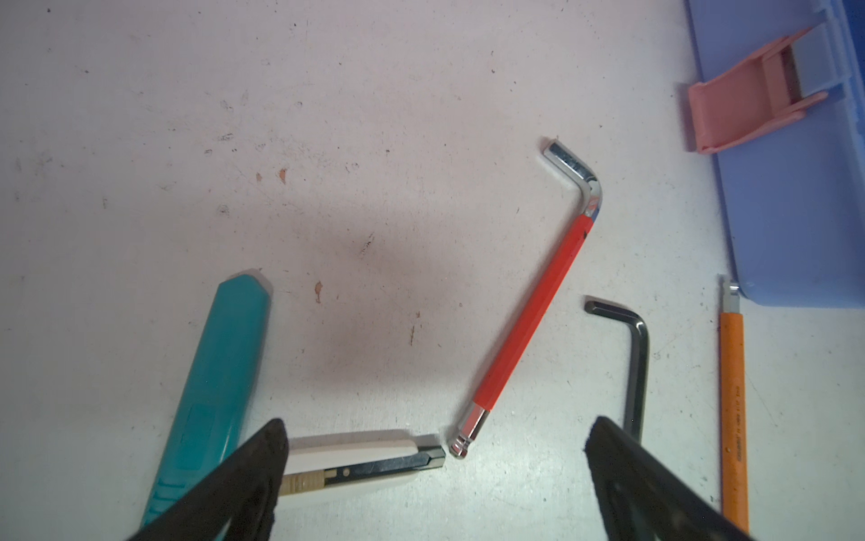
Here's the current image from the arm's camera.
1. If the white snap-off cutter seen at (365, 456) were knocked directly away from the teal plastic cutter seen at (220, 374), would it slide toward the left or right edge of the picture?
right
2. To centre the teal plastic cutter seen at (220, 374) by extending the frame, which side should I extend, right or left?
left
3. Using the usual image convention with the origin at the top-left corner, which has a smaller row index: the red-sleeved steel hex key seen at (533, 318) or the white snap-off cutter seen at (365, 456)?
the red-sleeved steel hex key
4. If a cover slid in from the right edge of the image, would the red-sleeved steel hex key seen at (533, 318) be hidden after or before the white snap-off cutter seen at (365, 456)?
before
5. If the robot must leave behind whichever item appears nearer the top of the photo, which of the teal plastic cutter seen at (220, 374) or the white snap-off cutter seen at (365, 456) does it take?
the white snap-off cutter
